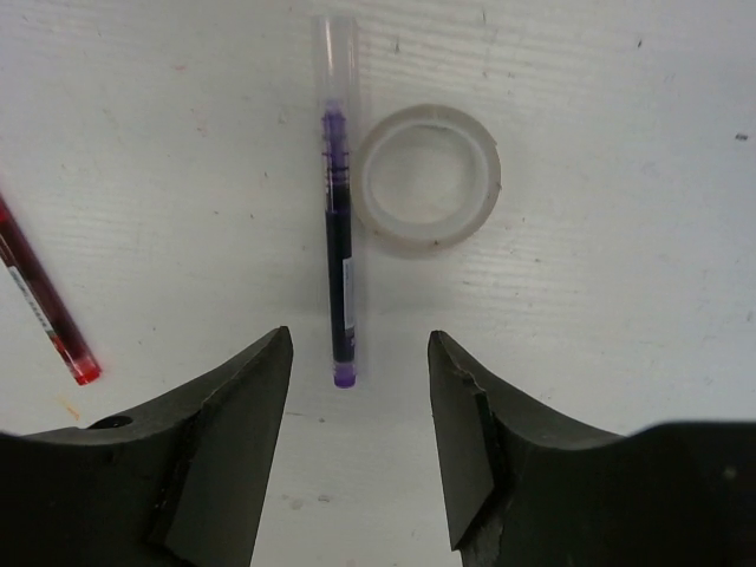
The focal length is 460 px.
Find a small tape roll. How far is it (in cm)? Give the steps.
Location: (442, 233)
Endpoints: (352, 177), (500, 177)
Size in the image = 500 - 352 = 148 px
Actual size ≈ 5.5 cm
Distance from the camera = focal length · actual size / size in the image = 460 · 5.5 / 148 = 17.1 cm
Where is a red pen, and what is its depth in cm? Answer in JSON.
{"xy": [17, 254], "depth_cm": 18.6}
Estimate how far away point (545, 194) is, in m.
0.174
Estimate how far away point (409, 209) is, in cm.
17.8
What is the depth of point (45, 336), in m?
0.205
